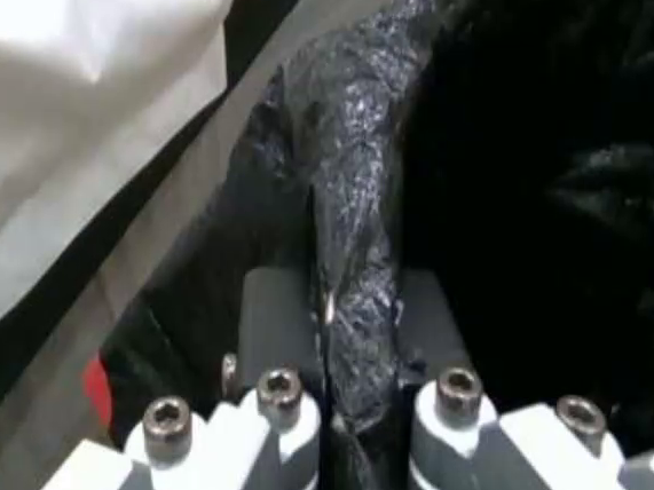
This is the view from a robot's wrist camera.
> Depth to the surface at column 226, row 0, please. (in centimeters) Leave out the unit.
35
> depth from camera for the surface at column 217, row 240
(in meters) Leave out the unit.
0.15
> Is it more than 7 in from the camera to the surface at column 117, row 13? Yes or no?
Yes
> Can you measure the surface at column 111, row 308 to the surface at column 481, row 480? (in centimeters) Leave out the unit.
49
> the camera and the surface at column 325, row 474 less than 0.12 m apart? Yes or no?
Yes
